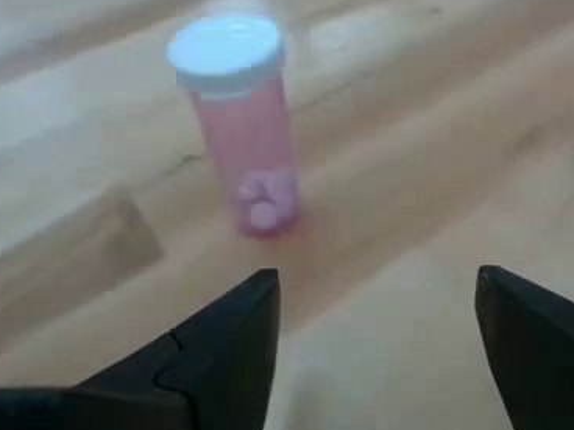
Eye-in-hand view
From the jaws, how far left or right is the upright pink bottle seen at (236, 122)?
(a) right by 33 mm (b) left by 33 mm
b
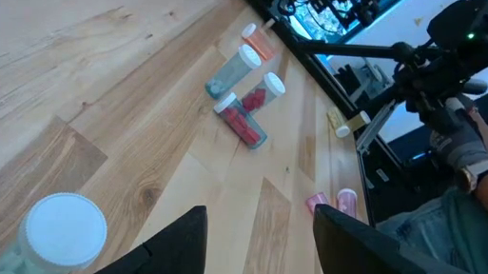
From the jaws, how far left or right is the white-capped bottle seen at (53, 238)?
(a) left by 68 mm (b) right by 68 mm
a
